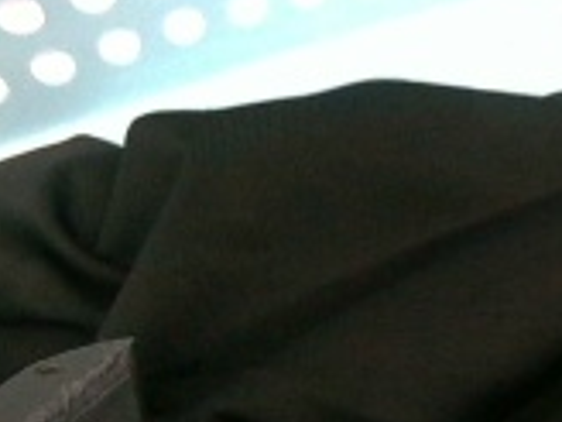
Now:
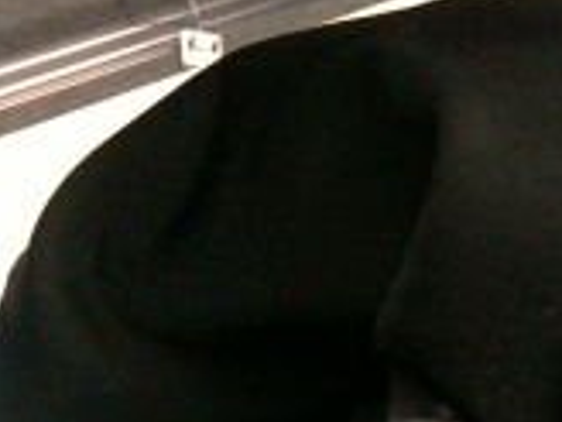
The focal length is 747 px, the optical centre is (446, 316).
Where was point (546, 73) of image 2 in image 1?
moved
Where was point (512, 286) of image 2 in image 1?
moved
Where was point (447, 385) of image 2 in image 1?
moved
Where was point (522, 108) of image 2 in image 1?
moved
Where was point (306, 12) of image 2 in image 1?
out of view
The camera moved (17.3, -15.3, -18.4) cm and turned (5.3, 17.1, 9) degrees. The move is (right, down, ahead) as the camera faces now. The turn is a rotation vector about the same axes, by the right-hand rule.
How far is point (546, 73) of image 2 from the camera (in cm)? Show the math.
Same point in image 1: it moved, so can't triangulate
Depth by eye ~ 9.2 cm
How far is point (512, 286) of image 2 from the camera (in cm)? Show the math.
Same point in image 1: it moved, so can't triangulate
Depth by eye ~ 8.4 cm
